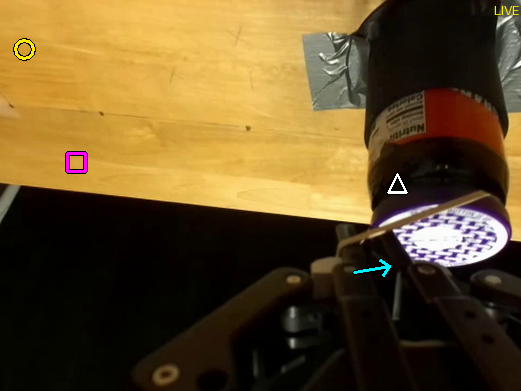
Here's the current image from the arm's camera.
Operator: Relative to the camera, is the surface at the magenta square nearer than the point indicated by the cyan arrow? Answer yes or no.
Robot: No
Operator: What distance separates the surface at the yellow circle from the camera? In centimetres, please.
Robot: About 33.4 cm
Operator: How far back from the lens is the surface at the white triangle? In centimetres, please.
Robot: About 18.8 cm
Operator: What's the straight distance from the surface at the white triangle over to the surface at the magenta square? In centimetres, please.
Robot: About 40.3 cm
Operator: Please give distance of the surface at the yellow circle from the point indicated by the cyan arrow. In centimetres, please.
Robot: About 33.4 cm
